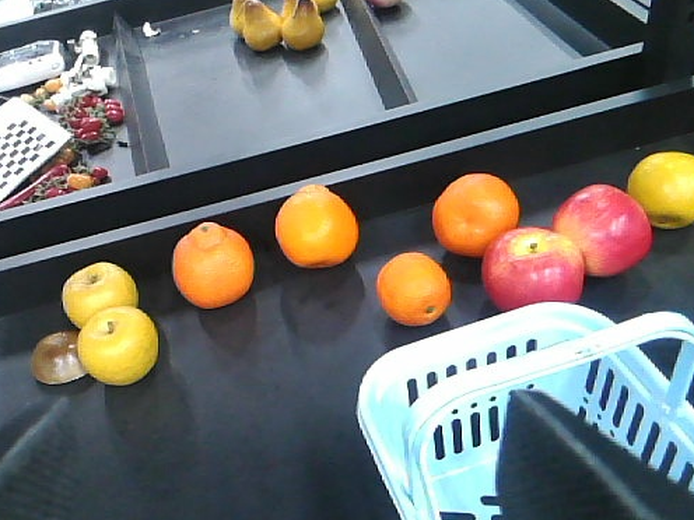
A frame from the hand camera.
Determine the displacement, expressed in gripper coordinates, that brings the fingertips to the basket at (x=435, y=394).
right: 7.9 centimeters; down: 12.3 centimeters; forward: 21.1 centimeters
